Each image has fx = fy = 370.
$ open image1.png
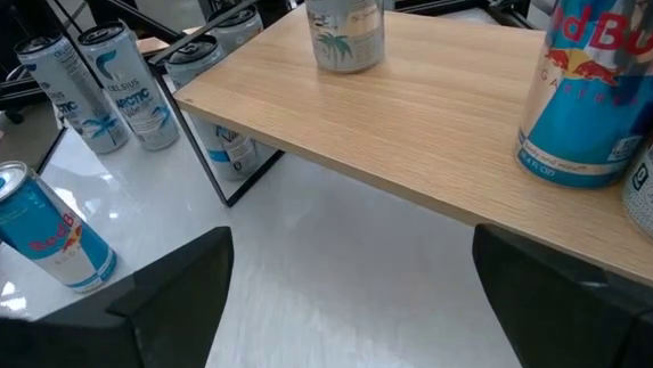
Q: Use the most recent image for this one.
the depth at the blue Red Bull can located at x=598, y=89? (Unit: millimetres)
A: 152
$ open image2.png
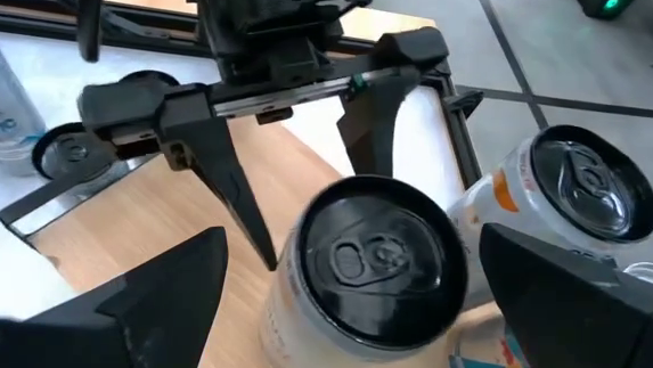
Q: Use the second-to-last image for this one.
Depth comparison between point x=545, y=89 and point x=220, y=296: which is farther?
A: point x=545, y=89
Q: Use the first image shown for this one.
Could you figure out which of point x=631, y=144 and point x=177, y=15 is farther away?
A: point x=177, y=15
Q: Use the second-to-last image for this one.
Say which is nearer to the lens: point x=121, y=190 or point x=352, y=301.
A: point x=352, y=301
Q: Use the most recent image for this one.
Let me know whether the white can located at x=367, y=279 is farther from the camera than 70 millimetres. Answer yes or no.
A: Yes.
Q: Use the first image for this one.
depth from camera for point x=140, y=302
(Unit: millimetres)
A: 63
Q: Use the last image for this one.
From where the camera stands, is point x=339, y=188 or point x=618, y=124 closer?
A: point x=339, y=188
